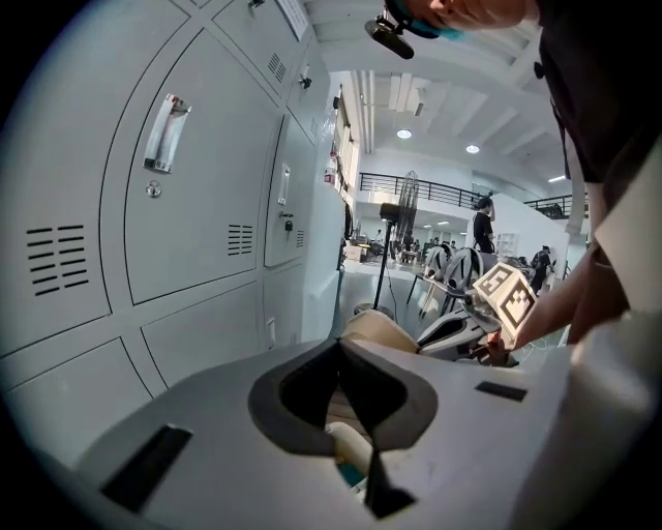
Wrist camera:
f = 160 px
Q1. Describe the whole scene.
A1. A wide-angle view from a gripper shows a bright, white indoor workspace with grey metal cabinets on the left. A person leans in from the upper right, and a device with black-and-white square markers sits near their arm. Other people, a tall fan and a railed upper level are in the background.

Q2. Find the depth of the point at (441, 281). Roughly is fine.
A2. roughly 5 feet

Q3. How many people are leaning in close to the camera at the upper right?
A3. One person is leaning in close to the camera.

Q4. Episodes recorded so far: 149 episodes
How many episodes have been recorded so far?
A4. 149 episodes

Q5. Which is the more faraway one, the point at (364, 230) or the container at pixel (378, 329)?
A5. the point at (364, 230)

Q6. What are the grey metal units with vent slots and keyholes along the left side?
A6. They are metal lockers or storage cabinets.

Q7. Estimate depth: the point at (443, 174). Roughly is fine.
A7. roughly 15 feet

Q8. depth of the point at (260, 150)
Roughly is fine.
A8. roughly 1 foot

